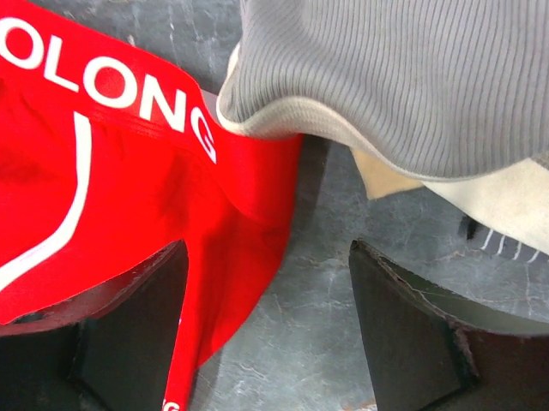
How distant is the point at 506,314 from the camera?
0.251 feet

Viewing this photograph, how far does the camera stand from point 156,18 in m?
0.165

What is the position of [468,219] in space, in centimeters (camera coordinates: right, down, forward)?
(8.0, 0.6, 15.2)

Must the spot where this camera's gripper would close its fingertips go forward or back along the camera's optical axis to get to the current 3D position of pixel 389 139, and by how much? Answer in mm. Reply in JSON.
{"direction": "back", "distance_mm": 52}

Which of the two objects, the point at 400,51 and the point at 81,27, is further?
the point at 81,27

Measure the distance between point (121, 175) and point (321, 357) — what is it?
125mm

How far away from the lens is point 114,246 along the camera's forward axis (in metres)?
0.176

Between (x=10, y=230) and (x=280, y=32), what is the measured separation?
0.165 metres

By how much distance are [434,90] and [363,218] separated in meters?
0.075

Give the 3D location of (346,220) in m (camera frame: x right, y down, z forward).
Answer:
(0.031, 0.006, 0.160)

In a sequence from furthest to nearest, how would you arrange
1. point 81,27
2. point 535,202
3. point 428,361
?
1. point 81,27
2. point 535,202
3. point 428,361

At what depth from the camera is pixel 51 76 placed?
0.164 metres

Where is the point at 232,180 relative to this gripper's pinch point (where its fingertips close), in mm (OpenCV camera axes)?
(-15, -28, 5)

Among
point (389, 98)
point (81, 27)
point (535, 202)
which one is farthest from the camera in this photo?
point (81, 27)

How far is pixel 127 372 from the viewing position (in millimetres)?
87

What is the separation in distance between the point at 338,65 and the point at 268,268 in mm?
97

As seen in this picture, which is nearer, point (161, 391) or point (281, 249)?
point (161, 391)

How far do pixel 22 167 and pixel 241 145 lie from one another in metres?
0.118

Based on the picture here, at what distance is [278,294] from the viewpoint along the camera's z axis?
0.553ft

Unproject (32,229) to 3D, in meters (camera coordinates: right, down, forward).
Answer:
(-0.119, 0.012, 0.181)

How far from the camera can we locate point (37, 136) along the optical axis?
177 millimetres

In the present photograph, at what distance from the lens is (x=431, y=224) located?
15.4cm

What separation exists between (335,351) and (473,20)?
137 millimetres

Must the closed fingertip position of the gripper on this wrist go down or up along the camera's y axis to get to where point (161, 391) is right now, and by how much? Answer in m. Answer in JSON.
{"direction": "down", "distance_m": 0.041}

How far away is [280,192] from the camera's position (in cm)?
15.1

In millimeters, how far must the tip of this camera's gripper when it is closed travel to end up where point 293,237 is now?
19
